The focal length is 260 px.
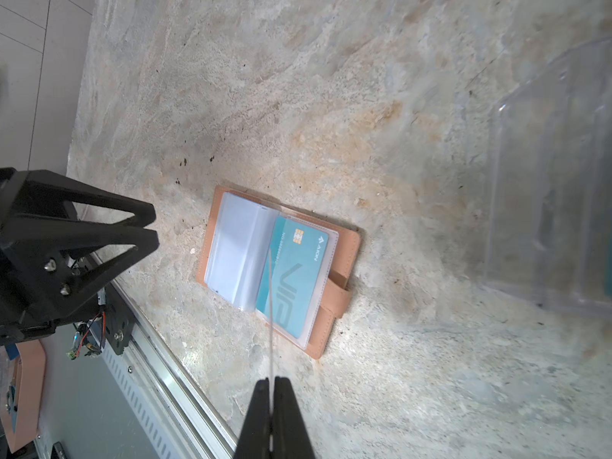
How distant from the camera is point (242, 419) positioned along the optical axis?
0.852 feet

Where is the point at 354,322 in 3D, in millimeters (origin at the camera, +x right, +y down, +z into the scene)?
(38, 72, 214)

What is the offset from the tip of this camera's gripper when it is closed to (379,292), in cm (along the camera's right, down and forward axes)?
(6.6, -1.0, 11.4)

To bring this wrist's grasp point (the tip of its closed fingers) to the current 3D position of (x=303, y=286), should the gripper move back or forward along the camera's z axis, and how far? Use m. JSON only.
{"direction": "forward", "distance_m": 0.127}

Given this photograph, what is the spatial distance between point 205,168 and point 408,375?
10.85 inches

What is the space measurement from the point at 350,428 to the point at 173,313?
0.794 ft

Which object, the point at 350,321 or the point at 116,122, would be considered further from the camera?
the point at 116,122

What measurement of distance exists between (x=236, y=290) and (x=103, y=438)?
1.396ft

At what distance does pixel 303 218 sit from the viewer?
9.20 inches

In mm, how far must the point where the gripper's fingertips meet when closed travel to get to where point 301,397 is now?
166

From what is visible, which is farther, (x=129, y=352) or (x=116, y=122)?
(x=116, y=122)

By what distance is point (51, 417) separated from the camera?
51.0cm

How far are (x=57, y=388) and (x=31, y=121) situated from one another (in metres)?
0.54

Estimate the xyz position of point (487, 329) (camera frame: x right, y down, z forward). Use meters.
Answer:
(0.112, 0.059, 0.175)

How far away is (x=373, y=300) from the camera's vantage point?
0.680 feet

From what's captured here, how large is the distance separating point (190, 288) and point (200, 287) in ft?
0.06

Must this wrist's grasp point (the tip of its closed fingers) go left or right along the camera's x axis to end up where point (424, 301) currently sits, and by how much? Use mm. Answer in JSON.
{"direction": "right", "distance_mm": 93}

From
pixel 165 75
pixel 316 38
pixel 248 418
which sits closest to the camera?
pixel 248 418

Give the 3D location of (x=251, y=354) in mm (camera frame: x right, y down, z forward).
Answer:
(-58, 122, 259)

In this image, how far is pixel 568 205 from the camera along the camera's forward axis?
0.526 ft

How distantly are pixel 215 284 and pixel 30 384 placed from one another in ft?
2.22

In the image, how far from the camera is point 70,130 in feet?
1.71

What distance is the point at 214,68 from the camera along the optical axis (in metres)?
0.30

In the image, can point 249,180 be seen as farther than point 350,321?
Yes

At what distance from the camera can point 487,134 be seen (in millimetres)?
178

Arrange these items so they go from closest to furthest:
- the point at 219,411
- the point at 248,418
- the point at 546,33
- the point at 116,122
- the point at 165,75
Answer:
the point at 248,418 → the point at 546,33 → the point at 219,411 → the point at 165,75 → the point at 116,122

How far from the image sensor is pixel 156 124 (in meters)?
0.35
